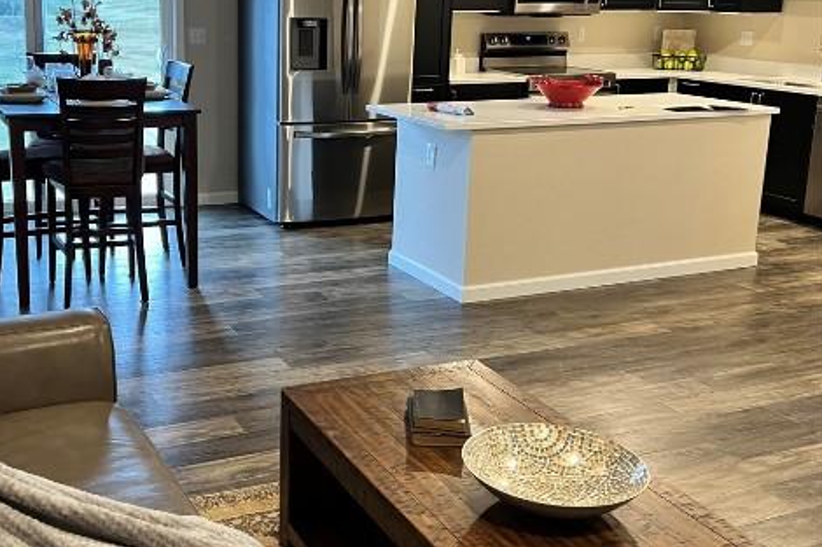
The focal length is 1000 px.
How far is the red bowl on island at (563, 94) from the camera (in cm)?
507.0
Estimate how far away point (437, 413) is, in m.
2.150
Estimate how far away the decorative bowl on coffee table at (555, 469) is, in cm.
188.5
